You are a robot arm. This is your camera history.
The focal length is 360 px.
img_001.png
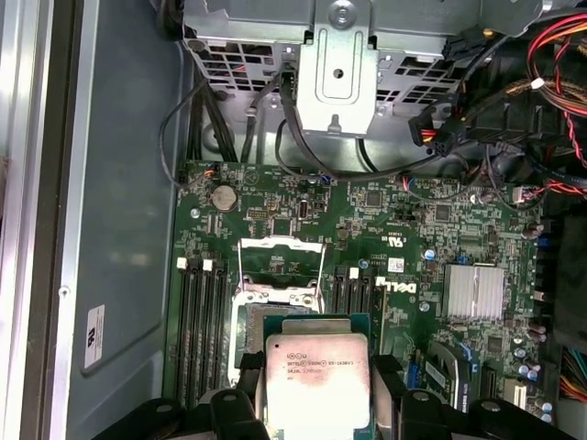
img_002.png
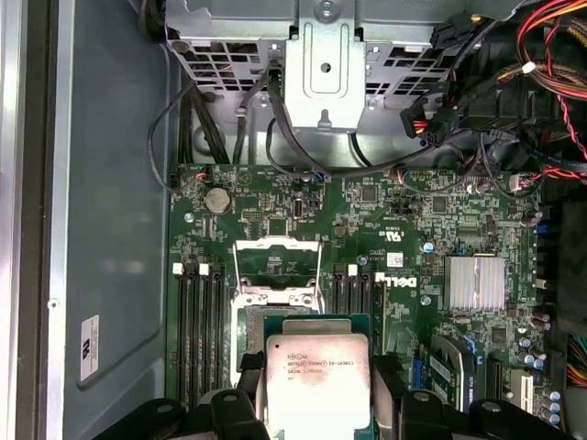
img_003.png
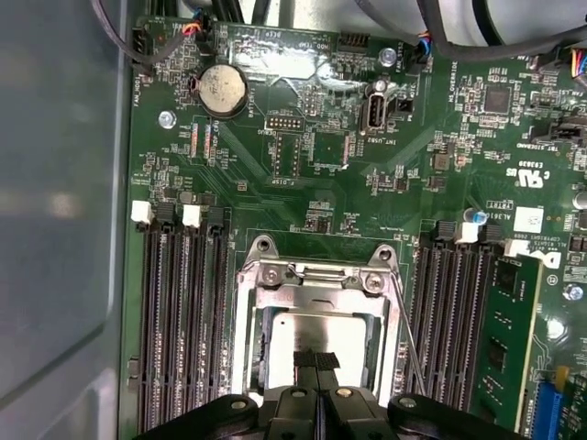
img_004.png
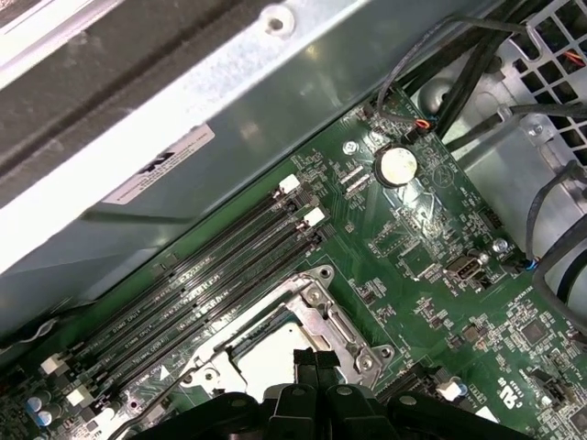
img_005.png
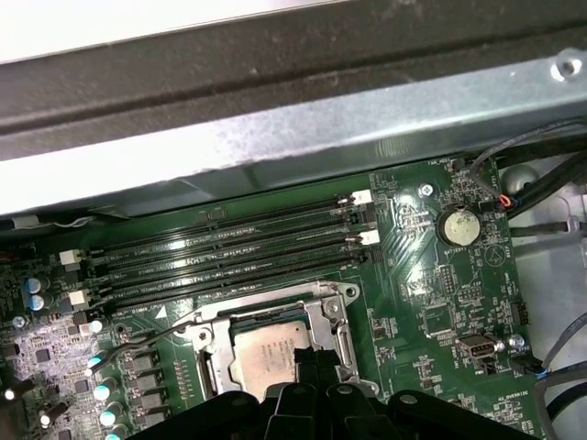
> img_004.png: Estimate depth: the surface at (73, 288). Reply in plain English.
Its depth is about 16.1cm.
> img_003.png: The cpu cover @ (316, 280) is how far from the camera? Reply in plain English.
Roughly 16.2cm.
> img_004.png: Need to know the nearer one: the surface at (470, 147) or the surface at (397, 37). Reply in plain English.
The surface at (397, 37), I think.
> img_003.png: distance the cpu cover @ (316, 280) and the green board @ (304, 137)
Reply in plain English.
That's roughly 6.4cm.
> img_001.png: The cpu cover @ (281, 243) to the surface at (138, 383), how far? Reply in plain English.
~14.9cm
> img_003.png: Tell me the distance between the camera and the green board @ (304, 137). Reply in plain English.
Roughly 16.2cm from the viewpoint.
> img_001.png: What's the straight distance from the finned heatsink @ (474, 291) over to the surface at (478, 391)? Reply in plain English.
About 8.5cm apart.
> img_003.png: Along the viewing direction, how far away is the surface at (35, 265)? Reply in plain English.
Depth: 10.9cm.
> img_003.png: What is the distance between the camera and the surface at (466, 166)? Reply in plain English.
I'd estimate 16.5cm.
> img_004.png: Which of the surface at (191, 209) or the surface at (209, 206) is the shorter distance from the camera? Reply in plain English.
The surface at (191, 209), I think.
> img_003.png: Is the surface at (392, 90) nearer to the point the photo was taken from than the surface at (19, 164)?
Nope.
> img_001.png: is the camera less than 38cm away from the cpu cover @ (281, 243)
Yep.
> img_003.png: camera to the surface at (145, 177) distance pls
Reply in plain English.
It's roughly 16.2cm from the lens.
